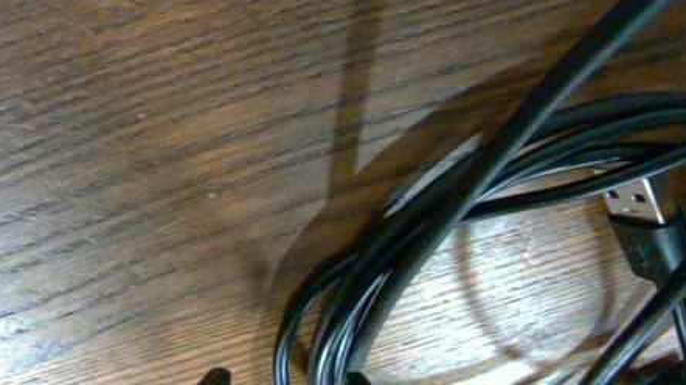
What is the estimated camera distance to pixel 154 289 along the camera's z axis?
9.4 centimetres

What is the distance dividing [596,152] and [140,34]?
0.274ft

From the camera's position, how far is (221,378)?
8.4 cm

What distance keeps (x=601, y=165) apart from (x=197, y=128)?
0.253ft

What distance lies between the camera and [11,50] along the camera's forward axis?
0.068 meters

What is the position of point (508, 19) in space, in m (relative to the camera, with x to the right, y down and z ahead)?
(0.028, -0.029, 0.090)

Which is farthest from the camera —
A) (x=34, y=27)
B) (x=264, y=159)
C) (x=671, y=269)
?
(x=671, y=269)

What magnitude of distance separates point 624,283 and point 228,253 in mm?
104

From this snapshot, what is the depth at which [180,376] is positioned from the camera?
10.6 centimetres

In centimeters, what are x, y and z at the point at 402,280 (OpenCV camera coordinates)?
(1.2, 1.8, 10.1)

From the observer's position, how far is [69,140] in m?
0.076

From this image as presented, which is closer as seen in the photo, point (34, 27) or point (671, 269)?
point (34, 27)

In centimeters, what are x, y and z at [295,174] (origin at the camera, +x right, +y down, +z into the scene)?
(-0.9, -0.3, 9.2)

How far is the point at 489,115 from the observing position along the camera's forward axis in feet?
0.323

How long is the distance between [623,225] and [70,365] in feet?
0.387

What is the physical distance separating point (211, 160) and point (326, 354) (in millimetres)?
50

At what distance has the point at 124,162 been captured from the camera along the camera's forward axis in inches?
3.17

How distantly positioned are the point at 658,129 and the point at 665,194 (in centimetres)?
1.5

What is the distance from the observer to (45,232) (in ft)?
0.268

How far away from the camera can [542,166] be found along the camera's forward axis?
0.326 ft

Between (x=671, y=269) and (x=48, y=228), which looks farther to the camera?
(x=671, y=269)

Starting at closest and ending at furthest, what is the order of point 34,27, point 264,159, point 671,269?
point 34,27
point 264,159
point 671,269
